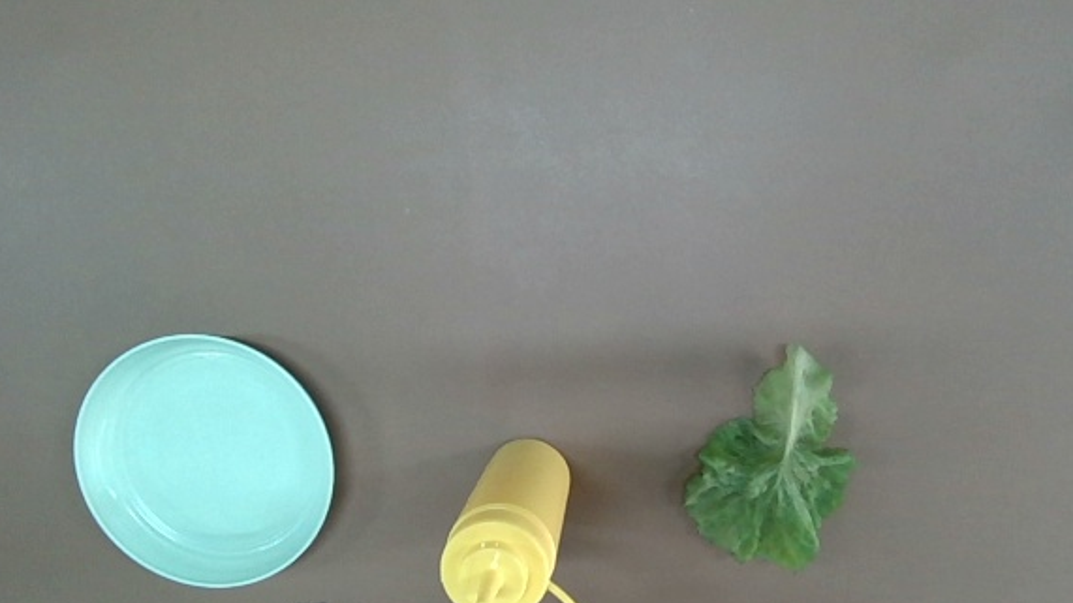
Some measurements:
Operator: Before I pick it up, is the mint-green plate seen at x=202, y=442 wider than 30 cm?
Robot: No.
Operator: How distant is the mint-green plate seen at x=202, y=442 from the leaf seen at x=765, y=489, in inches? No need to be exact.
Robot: 17 in or so.
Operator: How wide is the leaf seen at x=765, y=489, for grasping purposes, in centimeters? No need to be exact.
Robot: 11 cm
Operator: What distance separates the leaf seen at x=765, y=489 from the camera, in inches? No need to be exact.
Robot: I'd say 21 in.
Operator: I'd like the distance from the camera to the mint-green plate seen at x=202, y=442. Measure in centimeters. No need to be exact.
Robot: I'd estimate 56 cm.
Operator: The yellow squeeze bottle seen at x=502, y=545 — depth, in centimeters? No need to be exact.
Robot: Looks like 40 cm.
